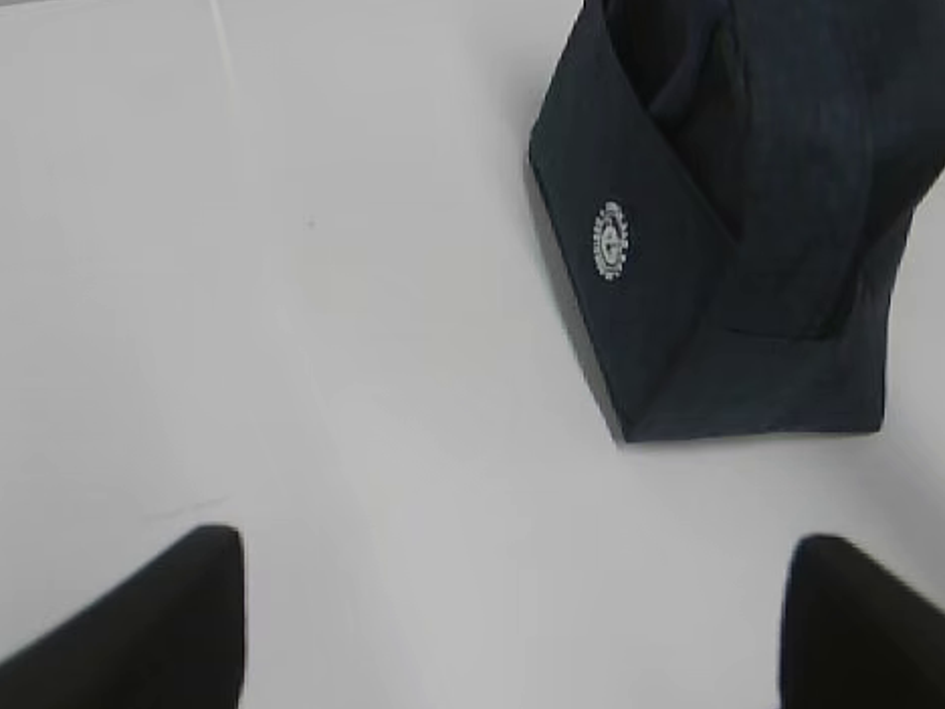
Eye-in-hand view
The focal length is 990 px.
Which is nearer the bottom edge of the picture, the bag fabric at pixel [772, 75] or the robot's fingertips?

the robot's fingertips

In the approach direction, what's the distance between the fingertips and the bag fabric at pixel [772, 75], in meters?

0.242

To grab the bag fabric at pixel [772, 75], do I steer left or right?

right

